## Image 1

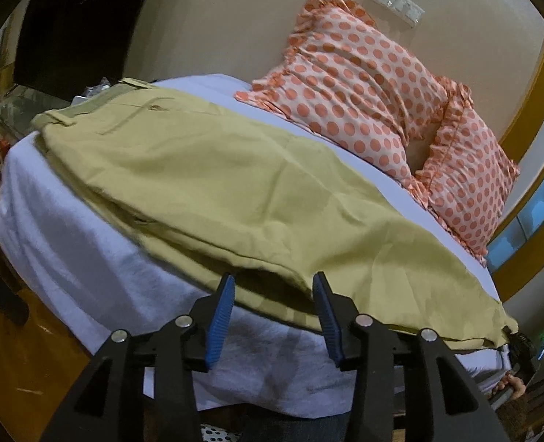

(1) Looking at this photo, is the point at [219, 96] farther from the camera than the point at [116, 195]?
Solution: Yes.
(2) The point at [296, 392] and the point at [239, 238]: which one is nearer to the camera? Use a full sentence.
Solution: Comparing the point at [296, 392] with the point at [239, 238], the nearer to the camera is the point at [239, 238].
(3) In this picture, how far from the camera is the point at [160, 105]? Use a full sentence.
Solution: Along the camera's viewing axis, the point at [160, 105] is 0.199 m out.
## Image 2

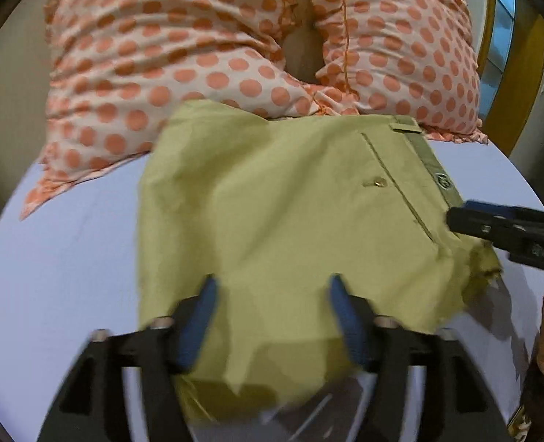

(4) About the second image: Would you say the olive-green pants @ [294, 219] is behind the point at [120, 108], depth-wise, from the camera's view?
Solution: No.
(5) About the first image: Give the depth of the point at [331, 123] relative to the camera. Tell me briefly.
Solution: The depth of the point at [331, 123] is 0.430 m.
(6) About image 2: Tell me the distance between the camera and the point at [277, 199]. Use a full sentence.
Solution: The distance from the camera to the point at [277, 199] is 0.160 m.
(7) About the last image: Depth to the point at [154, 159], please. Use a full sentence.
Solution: The distance between the lens and the point at [154, 159] is 0.151 m.
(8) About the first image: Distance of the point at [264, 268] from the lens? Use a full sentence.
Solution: The camera sees the point at [264, 268] at a depth of 0.121 m.
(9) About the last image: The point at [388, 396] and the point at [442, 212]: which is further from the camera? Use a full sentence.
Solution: Comparing the point at [442, 212] and the point at [388, 396], the more distant object is the point at [442, 212].
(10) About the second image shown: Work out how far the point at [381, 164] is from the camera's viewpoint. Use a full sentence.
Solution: The camera sees the point at [381, 164] at a depth of 0.192 m.
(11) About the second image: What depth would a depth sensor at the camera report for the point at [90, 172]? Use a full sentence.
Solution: The distance from the camera to the point at [90, 172] is 0.216 m.
